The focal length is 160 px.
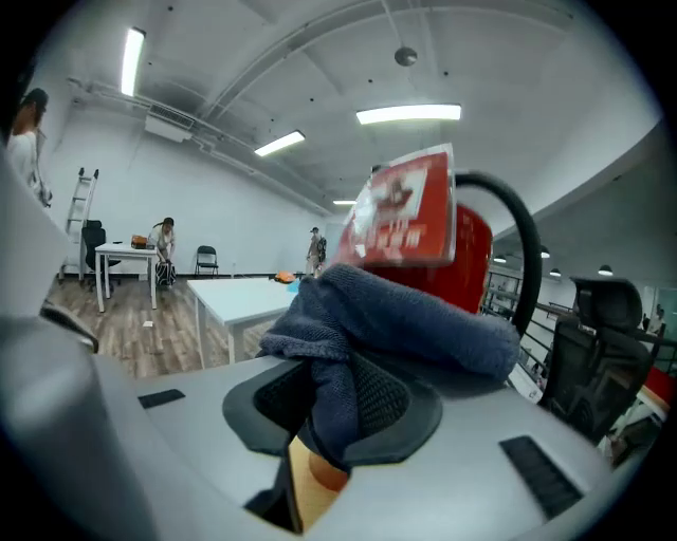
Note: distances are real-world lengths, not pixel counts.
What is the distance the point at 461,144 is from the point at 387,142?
156.5 centimetres

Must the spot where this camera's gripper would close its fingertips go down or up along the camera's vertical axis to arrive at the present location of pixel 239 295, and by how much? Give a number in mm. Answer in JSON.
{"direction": "down", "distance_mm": 94}

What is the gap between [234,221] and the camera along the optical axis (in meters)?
3.665

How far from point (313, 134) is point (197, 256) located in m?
3.833

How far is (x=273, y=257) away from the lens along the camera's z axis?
4.976 metres

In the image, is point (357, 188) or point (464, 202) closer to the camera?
point (464, 202)

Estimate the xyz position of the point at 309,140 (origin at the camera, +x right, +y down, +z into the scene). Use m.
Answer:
(-0.622, -3.080, 3.185)

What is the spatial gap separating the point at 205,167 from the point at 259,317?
165.79 inches

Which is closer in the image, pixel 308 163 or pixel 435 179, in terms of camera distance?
pixel 435 179

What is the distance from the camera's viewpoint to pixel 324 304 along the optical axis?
101 mm

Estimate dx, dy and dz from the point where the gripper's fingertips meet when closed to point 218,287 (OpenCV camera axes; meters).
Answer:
(-0.696, 0.061, 0.729)

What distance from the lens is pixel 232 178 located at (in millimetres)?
3323

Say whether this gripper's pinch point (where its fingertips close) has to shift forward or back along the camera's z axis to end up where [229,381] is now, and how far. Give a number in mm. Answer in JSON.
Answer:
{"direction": "back", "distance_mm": 43}

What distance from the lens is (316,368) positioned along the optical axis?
88 millimetres

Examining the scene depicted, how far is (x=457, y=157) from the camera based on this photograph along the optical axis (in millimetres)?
2626

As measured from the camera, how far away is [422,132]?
2333 mm

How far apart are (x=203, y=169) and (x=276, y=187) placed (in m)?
2.183

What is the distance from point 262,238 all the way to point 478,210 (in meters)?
6.741

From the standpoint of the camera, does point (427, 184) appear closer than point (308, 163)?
Yes

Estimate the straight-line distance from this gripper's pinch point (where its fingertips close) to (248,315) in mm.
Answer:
623

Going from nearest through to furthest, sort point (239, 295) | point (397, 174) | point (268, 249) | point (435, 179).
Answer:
point (435, 179) → point (397, 174) → point (239, 295) → point (268, 249)

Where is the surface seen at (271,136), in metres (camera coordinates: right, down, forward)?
(-1.551, -3.203, 3.067)

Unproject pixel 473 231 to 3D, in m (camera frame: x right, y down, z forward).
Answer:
(0.098, -0.027, 0.092)

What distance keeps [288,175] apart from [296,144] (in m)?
1.034

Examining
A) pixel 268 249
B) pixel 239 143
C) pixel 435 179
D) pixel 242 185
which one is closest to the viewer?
pixel 435 179

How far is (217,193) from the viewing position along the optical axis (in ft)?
10.262

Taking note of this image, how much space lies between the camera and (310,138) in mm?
3152
